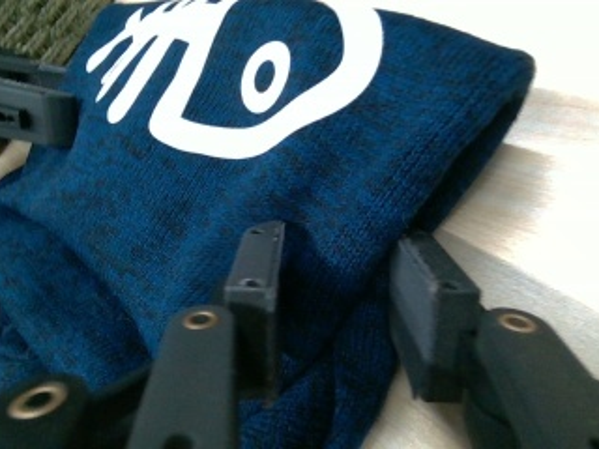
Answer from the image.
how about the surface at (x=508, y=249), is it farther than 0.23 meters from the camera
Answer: Nope.
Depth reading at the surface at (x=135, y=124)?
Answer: About 0.147 meters.
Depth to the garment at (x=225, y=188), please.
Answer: About 0.102 meters.
